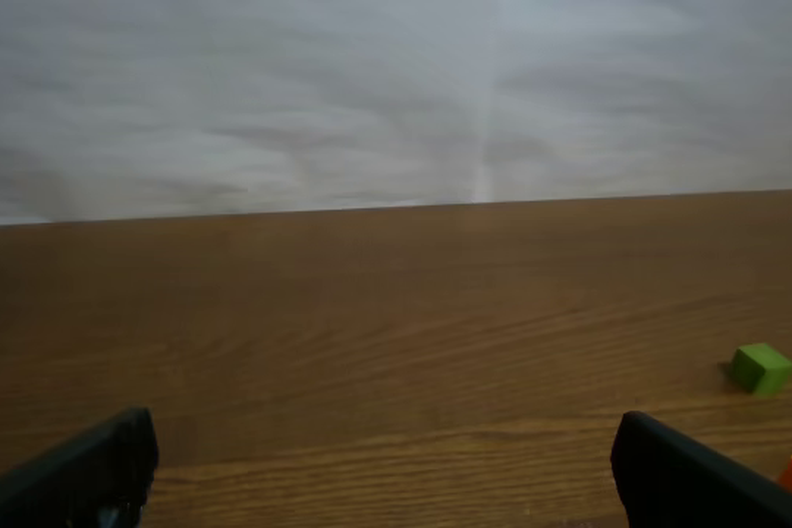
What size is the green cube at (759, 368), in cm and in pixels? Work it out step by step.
Actual span ≈ 3.7 cm
Opposite edges: (746, 389), (772, 349)
Span in pixels = √((772 - 746)² + (389 - 349)²) = 48 px
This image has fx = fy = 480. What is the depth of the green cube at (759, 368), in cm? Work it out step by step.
Distance = focal length · actual span / span in pixels = 480 · 3.7 / 48 = 37.0 cm
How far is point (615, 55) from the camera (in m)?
0.60
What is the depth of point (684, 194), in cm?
72.9
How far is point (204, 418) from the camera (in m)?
0.33
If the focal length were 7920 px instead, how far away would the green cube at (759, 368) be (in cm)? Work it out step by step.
Distance = focal length · actual span / span in pixels = 7920 · 3.7 / 48 = 610.5 cm
